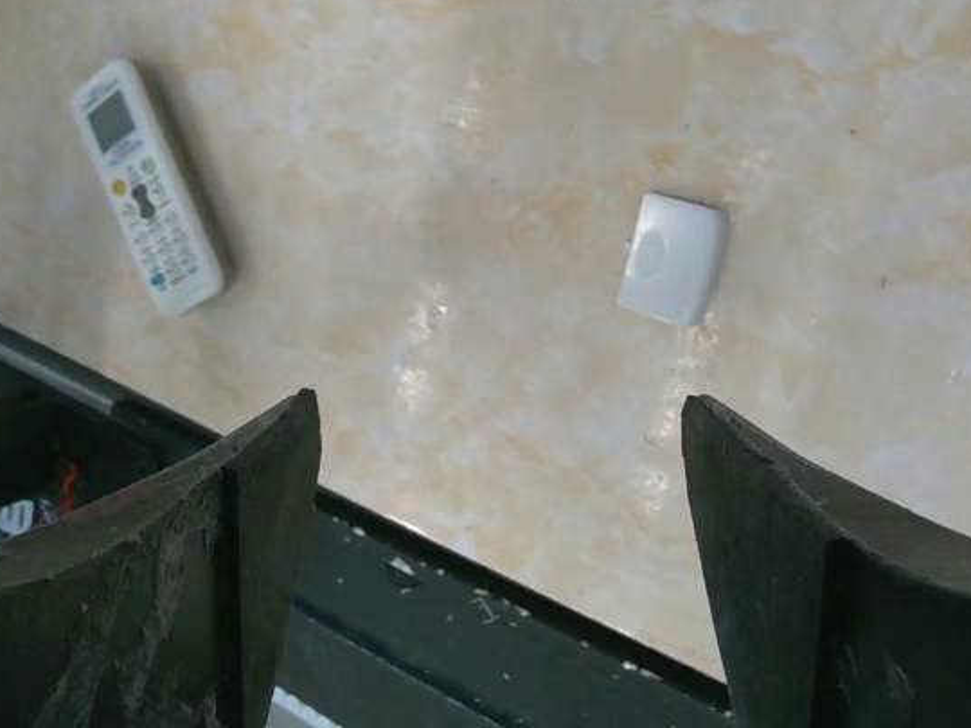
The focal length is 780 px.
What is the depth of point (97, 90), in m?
0.402
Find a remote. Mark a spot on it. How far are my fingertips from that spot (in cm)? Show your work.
Where the fingertips would meet: at (499, 409), depth: about 14.9 cm
Remote: at (124, 139), depth: about 39.9 cm
Forward = object depth - fingertip depth = 39.9 - 14.9 = 25.0 cm
Right of the fingertips: about -20.0 cm
Down from the fingertips: about -10.4 cm
Total distance = sqrt(forward^2 + right^2 + down^2) = sqrt(25.0^2 + (-20.0)^2 + (-10.4)^2) = 33.7 cm
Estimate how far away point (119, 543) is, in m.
0.077
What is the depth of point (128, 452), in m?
0.452
